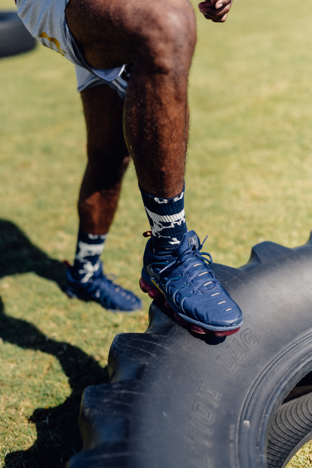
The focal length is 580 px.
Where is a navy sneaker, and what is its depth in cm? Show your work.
Location: (190, 288)
Edge pixels: (147, 242), (234, 333)
Apparent span = sqrt((234 - 147)**2 + (333 - 242)**2) = 126 px
True span ~ 27.2 cm
Depth = focal length * true span / apparent span = 580 * 27.2 / 126 = 125.2 cm
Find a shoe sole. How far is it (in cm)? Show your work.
Location: (177, 317)
Edge pixels: (139, 283), (228, 335)
Apparent span = sqrt((228 - 139)**2 + (335 - 283)**2) = 103 px
True span ~ 23.7 cm
Depth = focal length * true span / apparent span = 580 * 23.7 / 103 = 133.5 cm
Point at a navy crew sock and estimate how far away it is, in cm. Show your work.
Location: (165, 221)
Edge pixels: (163, 198), (169, 254)
Apparent span = sqrt((169 - 163)**2 + (254 - 198)**2) = 56 px
True span ~ 12.0 cm
Depth = focal length * true span / apparent span = 580 * 12.0 / 56 = 124.3 cm
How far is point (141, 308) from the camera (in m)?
1.830
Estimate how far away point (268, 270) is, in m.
1.406
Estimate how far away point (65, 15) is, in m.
1.158
